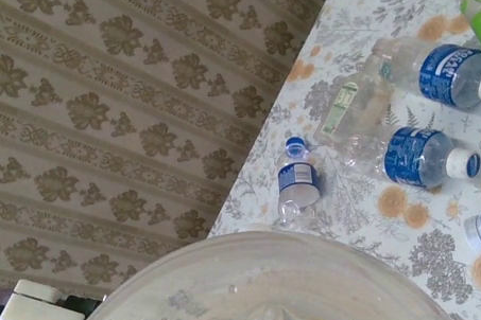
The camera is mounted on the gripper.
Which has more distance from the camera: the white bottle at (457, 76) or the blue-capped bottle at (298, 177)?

the blue-capped bottle

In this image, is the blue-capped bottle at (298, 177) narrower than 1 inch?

no

